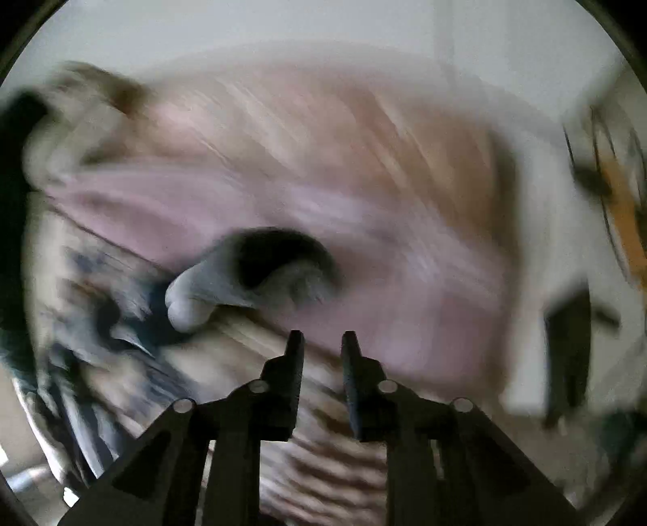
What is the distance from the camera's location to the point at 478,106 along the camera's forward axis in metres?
0.178

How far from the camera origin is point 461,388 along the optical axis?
0.174m

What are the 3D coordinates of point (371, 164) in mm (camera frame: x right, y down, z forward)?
(36, -88, 193)

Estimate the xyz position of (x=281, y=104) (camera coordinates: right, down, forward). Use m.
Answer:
(-0.045, -0.161, 0.204)

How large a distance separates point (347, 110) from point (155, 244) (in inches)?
8.78

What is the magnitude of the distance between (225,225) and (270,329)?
96 mm

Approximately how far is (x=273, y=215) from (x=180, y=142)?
0.516 ft

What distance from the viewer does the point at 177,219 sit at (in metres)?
0.205

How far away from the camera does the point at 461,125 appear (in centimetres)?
18.2

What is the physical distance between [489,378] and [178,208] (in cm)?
33.0

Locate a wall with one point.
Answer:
(282,28)

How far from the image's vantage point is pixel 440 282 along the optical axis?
0.595ft

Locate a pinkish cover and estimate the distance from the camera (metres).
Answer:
(323, 194), 0.196 metres

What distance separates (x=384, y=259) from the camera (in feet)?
0.612

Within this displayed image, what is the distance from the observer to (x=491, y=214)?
7.12 inches

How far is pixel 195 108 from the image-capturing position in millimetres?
218
